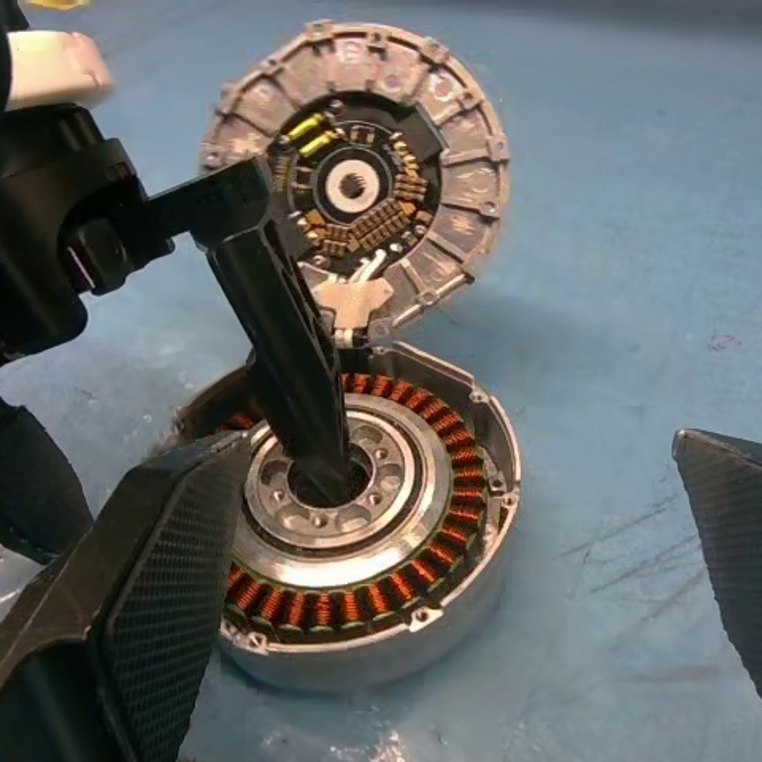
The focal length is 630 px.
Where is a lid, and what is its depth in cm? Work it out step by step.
Location: (383, 138)
Edge pixels: (281, 50), (464, 285)
Apparent size = √((464 − 281)² + (285 − 50)²) = 298 px
True size ≈ 8.5 cm
Depth = focal length × true size / apparent size = 630 × 8.5 / 298 = 18.0 cm
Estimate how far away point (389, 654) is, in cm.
14.3
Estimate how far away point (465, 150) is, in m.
0.18
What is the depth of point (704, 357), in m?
0.22
